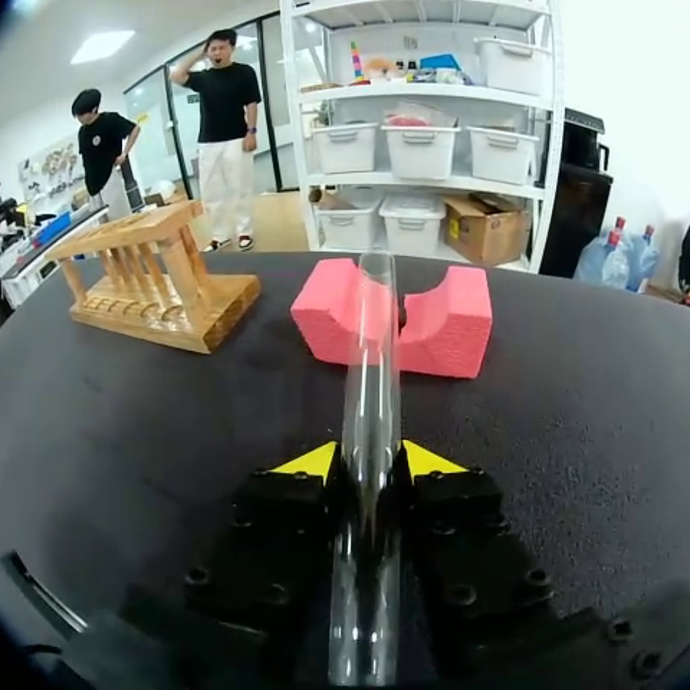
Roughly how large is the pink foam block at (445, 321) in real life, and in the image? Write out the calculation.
True size ≈ 5.5 cm
Edges: (442, 376), (450, 266)
Size in pixels = √((450 - 442)² + (376 - 266)²) = 110 px
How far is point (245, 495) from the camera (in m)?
0.072
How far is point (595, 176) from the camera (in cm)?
102.3
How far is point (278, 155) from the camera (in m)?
2.943
